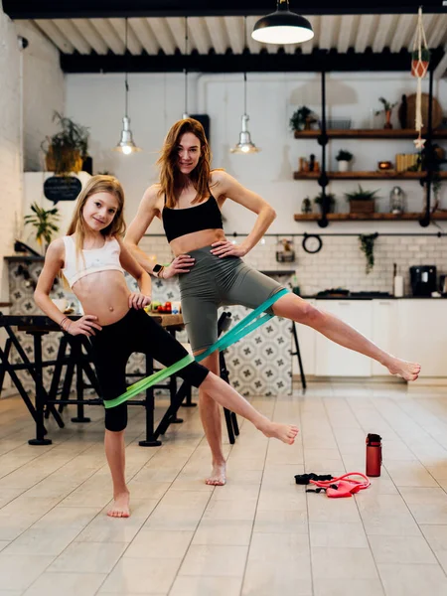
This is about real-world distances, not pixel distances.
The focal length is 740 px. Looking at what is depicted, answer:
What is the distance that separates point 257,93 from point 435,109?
2.20 meters

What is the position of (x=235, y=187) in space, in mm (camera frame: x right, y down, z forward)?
(59, -524, 3521)

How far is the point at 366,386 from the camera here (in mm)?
7988

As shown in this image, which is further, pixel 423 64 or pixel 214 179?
pixel 423 64

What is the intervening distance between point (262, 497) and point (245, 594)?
1.18 meters

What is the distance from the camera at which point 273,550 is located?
265 centimetres

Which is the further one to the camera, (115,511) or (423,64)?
(423,64)

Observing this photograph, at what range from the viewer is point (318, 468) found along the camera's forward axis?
402 cm

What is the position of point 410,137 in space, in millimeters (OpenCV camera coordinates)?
(2293, -1964, 9117)

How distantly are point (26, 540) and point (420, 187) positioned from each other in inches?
297

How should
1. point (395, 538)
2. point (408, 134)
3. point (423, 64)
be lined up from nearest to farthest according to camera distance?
point (395, 538)
point (423, 64)
point (408, 134)

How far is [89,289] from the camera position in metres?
3.03

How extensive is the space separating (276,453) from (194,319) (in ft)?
4.52

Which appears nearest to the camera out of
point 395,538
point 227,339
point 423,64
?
point 395,538

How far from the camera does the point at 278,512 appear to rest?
10.4 feet

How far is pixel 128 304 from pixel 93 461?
4.99 feet

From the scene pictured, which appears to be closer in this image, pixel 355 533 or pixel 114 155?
pixel 355 533

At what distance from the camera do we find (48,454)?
4.45 metres

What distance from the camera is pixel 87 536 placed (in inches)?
111

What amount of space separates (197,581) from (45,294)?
1.37 metres

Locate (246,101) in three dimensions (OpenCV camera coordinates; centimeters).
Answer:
(30, -250, 948)

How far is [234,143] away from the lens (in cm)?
946

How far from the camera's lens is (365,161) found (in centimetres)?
933
